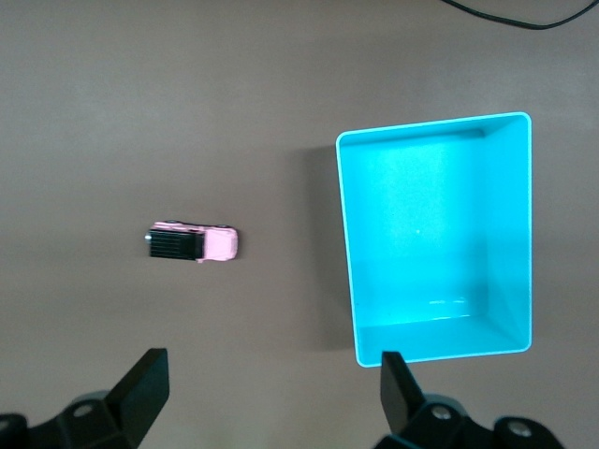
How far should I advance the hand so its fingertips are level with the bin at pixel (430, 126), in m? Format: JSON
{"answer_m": 0.30}

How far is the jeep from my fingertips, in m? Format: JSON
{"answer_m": 0.41}

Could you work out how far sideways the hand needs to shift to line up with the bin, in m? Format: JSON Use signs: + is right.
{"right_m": 0.17}

